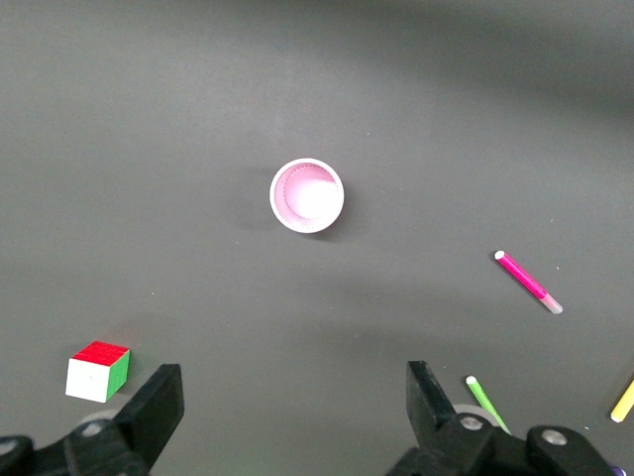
> How far from the tips of my gripper is the pink cup?
408 millimeters
